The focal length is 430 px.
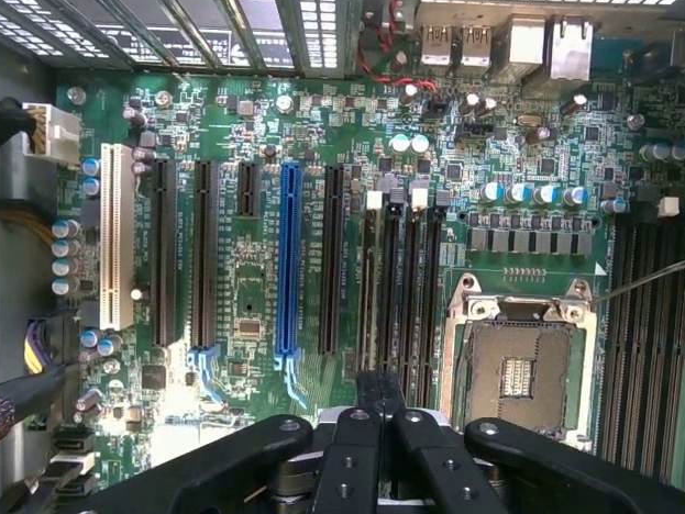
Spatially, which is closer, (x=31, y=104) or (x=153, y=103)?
(x=31, y=104)

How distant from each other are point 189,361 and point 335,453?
133 millimetres

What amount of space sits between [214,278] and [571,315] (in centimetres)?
17.4

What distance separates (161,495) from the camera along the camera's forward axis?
0.075 metres

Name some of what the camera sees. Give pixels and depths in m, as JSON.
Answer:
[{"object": "silver processor socket", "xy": [517, 365], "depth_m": 0.214}]

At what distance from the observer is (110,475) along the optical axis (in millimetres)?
215

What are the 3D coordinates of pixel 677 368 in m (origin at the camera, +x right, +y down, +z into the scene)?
(0.168, 0.056, 0.215)

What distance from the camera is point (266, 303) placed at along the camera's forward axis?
212 millimetres

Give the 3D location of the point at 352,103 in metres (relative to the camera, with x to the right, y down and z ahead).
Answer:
(0.005, -0.073, 0.207)

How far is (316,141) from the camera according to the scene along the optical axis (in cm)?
20.8

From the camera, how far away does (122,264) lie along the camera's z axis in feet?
0.649

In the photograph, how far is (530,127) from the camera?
209mm

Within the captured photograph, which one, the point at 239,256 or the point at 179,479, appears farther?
the point at 239,256

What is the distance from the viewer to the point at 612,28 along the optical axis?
18.6 cm

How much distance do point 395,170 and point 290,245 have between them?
62mm

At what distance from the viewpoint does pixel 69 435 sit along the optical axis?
20.8 centimetres
